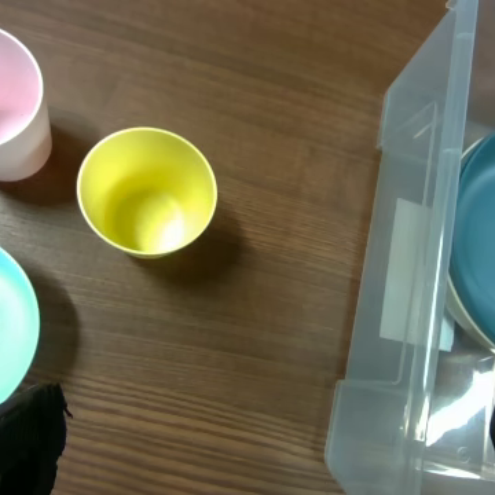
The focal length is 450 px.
sideways alignment to the yellow cup (mm; use signs: + is right): -95
distance from camera to the yellow cup (mm): 316
